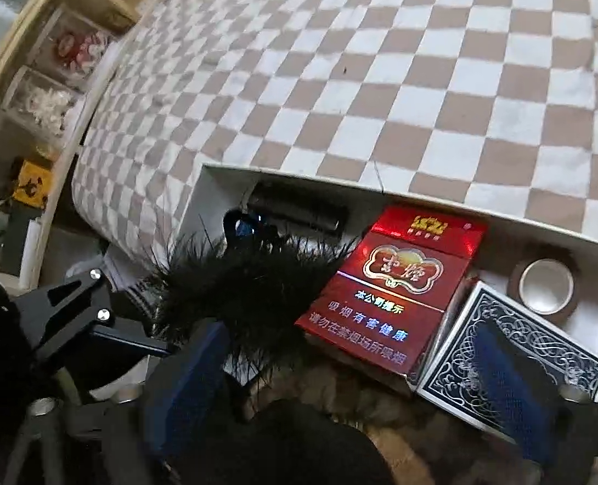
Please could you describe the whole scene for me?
A shallow white box holding several small items, including a shiny red pack with Chinese writing and something black and fluffy, sits beside a surface covered in brown and white checkered fabric. Parts of a dark gripper reach in from the lower edge, and some shelves with containers can be seen at the upper left.

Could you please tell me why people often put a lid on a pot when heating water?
A lid keeps the heat in, so the water boils faster and less energy is used.

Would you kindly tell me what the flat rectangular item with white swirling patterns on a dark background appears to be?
It appears to be a deck of playing cards.

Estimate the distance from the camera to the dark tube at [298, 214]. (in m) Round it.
~0.24 meters

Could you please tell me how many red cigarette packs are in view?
There is one red cigarette pack in view.

